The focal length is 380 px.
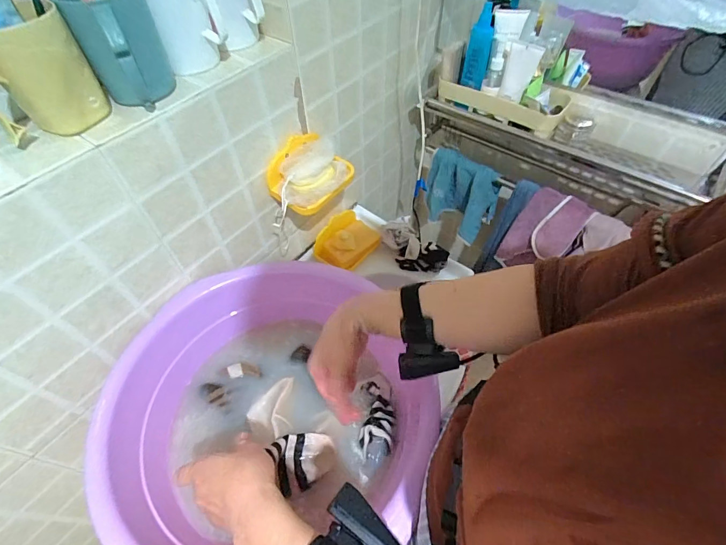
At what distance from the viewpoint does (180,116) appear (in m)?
0.45

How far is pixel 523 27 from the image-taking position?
0.66 metres

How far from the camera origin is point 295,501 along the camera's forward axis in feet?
1.60

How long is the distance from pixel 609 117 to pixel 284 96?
1.979 feet

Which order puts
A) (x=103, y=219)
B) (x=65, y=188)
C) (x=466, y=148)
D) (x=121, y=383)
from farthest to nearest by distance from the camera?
(x=466, y=148), (x=121, y=383), (x=103, y=219), (x=65, y=188)

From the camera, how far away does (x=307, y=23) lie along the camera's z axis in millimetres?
532

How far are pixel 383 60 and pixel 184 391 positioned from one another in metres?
0.67

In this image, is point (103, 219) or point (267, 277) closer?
point (103, 219)

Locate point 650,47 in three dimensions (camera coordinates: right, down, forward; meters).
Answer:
(0.795, -0.623, 1.043)

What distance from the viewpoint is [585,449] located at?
0.23 m

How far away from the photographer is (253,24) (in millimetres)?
512

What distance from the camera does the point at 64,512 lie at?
0.61 metres

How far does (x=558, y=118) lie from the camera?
2.310 ft

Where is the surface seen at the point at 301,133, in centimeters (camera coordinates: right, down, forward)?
(-10.2, -23.1, 62.5)

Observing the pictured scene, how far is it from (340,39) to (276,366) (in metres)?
0.54

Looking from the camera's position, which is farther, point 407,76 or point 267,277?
point 407,76

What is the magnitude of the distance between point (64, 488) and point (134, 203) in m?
0.47

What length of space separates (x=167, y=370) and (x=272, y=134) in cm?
38.9

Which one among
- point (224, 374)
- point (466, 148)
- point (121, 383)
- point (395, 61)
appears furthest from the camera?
point (466, 148)

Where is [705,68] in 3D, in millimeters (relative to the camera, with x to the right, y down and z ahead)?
(845, -501, 928)

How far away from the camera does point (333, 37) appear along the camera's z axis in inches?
23.17

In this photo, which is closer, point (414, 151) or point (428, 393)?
point (428, 393)

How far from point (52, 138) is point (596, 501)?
0.57 meters
